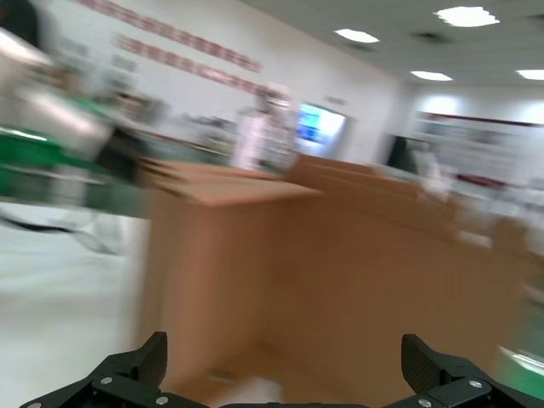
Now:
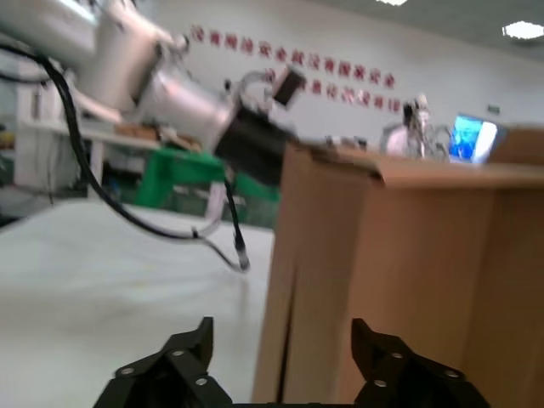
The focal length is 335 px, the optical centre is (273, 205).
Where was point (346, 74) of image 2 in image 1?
[216, 56]
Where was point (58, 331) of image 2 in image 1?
out of view
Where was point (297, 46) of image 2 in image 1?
[166, 16]
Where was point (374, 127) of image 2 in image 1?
[242, 106]
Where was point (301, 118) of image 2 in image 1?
[172, 93]
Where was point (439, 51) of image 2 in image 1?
[300, 44]
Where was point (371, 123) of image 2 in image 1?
[240, 103]
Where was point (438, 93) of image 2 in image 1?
[298, 83]
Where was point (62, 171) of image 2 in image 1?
out of view
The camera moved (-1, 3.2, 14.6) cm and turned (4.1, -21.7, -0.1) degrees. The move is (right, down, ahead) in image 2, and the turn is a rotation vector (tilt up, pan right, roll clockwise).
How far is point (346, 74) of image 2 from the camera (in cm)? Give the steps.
In image 1: (216, 56)
Lens distortion: small
With the camera's turn undone = (216, 56) rotated by (-4.1, 21.7, 0.1) degrees = (345, 83)
Disparity in y = 83 − 74 = 9 px, too small to triangulate
Estimated depth ≈ 447.4 cm
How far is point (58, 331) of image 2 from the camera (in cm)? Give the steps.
In image 1: out of view, so can't triangulate
Estimated depth ≈ 34.6 cm
